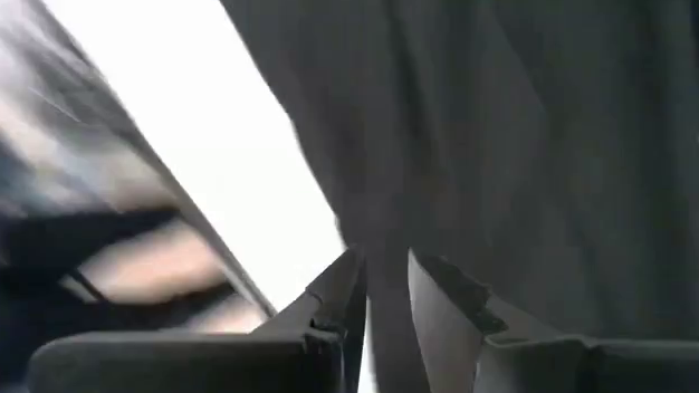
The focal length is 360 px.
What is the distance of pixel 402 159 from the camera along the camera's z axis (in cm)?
20.0

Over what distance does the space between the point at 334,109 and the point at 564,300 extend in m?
0.162

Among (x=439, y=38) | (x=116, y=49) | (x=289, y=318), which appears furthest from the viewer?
(x=116, y=49)

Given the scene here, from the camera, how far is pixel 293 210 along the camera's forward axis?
0.753ft

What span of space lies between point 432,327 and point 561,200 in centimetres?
13.7

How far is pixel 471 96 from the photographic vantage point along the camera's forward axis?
0.603 ft

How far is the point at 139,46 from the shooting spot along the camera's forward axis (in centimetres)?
24.6

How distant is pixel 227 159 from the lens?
0.238 m

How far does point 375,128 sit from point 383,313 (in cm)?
11.2

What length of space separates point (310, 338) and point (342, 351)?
23mm

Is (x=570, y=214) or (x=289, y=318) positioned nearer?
(x=289, y=318)

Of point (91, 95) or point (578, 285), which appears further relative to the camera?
point (91, 95)

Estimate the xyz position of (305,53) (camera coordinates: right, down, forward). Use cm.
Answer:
(-2.5, -8.3, 20.8)

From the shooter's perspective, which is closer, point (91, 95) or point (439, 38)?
point (439, 38)

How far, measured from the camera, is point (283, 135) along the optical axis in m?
0.221

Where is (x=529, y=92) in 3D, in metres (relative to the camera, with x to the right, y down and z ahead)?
(0.090, -0.052, 0.180)

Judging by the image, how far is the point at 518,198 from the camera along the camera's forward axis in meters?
0.187

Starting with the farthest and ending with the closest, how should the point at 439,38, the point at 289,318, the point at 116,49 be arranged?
the point at 116,49
the point at 439,38
the point at 289,318

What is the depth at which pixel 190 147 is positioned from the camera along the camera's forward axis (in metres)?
0.247

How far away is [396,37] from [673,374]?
18.5 cm

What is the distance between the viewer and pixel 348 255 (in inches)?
3.74

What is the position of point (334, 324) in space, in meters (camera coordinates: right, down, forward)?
(-0.003, 0.021, 0.060)

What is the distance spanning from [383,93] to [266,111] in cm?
7.4
